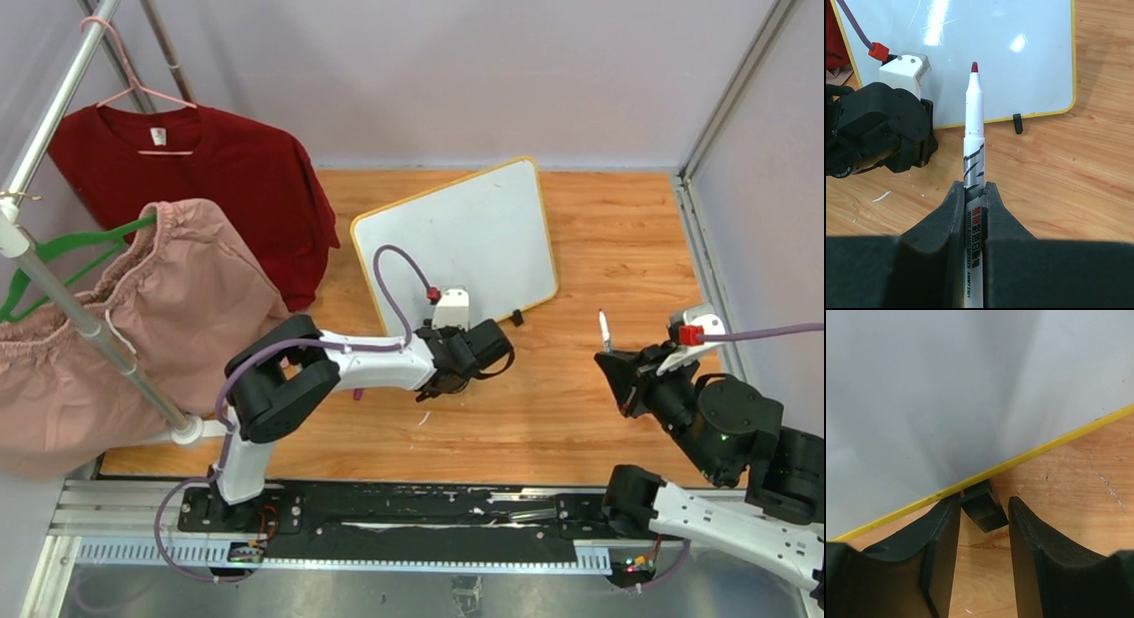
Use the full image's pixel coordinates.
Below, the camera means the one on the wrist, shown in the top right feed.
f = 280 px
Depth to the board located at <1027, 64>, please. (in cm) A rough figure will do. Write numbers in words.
forty-three centimetres
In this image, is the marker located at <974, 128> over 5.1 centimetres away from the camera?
yes
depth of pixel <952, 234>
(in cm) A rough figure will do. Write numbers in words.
eight centimetres
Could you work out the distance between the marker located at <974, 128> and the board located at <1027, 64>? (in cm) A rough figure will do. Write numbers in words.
thirty-four centimetres
